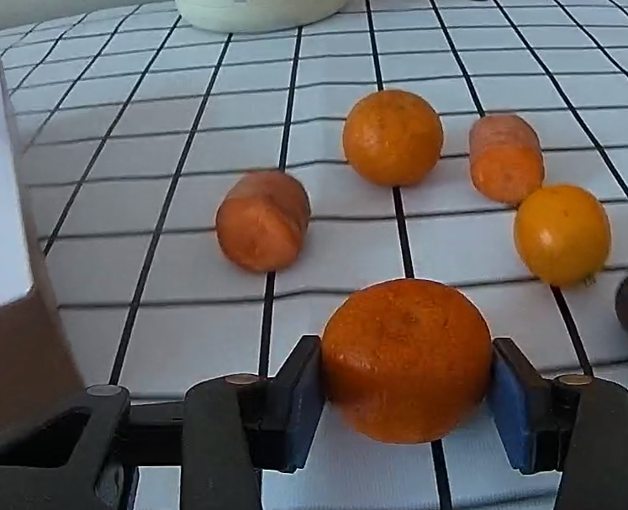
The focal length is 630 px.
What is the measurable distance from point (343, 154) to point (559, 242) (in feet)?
0.375

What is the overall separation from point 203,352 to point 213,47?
25.1 centimetres

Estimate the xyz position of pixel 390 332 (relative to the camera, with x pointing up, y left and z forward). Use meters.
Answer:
(-0.016, -0.016, 0.132)

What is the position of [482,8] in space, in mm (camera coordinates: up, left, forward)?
(170, -114, 399)

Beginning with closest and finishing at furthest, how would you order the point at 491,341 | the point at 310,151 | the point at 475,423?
the point at 491,341 < the point at 475,423 < the point at 310,151

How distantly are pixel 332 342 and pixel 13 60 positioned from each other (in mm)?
385

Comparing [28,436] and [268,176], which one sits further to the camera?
[268,176]

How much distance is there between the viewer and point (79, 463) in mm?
77

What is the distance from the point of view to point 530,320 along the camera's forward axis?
0.184 m

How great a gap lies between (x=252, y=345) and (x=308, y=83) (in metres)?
0.182

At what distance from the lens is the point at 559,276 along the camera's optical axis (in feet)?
0.597

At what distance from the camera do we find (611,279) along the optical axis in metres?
0.192

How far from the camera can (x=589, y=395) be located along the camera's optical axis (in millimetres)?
93

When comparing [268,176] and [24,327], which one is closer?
[24,327]

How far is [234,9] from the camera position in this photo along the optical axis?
37.5cm

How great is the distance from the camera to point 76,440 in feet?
0.296

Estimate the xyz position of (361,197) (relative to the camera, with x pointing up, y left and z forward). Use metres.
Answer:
(0.022, -0.018, 0.242)

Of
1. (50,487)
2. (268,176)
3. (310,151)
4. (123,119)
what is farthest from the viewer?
(123,119)

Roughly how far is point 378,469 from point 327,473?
0.013 meters

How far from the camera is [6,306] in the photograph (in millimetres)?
143

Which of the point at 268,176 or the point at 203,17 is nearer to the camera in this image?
the point at 268,176

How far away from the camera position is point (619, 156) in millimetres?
247

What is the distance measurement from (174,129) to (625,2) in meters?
0.344
